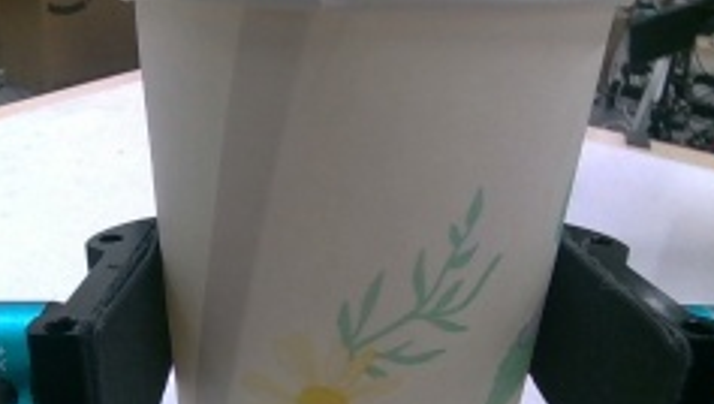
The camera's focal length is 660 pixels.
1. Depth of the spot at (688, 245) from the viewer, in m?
0.39 m
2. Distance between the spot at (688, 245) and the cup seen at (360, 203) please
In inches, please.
15 in
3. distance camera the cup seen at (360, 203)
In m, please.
0.06 m
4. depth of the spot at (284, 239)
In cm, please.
6 cm
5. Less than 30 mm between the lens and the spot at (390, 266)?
No
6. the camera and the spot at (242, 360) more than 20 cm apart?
No
